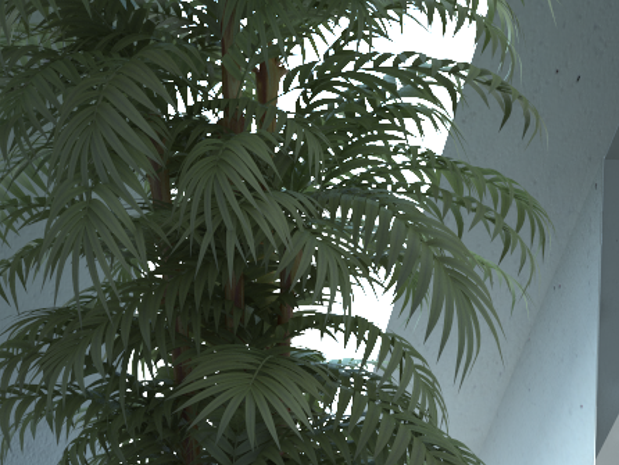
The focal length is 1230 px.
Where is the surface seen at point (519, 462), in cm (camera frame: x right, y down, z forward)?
(59, 65, 341)

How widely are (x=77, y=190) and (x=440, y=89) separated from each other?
1540 mm

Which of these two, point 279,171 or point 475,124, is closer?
point 279,171

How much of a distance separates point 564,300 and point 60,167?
1944mm

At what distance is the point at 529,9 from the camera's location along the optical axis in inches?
107

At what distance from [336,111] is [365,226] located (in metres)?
0.38

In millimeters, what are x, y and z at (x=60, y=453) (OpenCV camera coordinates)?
(-642, 569, 3173)

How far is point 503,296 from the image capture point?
325 cm

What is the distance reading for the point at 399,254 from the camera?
1641mm

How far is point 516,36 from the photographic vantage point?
274cm

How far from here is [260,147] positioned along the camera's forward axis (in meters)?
1.54

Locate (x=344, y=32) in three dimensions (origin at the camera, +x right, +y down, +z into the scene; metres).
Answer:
(0.05, -0.29, 1.86)

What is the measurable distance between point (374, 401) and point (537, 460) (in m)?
1.81

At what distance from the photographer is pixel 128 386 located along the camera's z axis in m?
1.79

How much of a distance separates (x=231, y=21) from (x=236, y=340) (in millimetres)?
456

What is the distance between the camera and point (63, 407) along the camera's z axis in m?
1.69

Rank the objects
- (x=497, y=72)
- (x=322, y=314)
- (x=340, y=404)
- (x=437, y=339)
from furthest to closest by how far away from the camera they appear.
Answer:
1. (x=437, y=339)
2. (x=497, y=72)
3. (x=322, y=314)
4. (x=340, y=404)

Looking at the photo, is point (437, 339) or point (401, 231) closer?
point (401, 231)

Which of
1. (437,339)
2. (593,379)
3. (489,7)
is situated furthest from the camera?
(437,339)

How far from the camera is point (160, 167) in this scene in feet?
6.04

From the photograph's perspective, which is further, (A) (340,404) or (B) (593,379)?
(B) (593,379)

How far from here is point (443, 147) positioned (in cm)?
288

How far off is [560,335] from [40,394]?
1.83m
